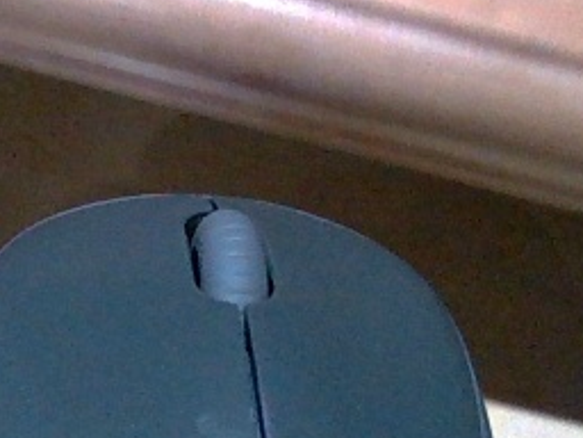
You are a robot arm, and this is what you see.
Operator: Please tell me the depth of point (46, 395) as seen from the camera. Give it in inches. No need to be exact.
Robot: 3 inches.
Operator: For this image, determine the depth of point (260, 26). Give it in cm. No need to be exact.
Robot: 11 centimetres.
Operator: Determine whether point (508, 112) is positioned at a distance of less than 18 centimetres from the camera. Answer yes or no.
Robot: Yes.
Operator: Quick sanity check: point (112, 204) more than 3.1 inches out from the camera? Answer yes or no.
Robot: Yes.
